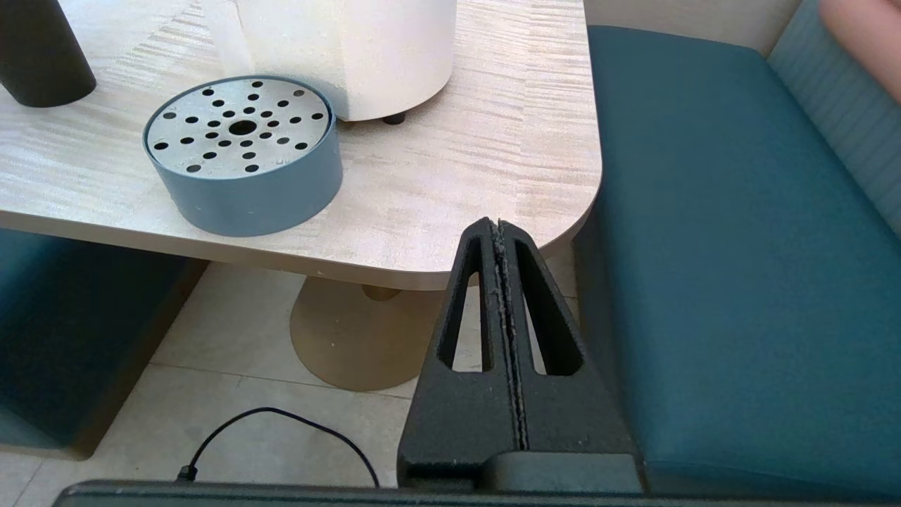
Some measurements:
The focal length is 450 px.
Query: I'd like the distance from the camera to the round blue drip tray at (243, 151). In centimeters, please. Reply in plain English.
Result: Measured from the camera, the round blue drip tray at (243, 151) is 27.8 cm away.
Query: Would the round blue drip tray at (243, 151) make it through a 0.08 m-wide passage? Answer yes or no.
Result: no
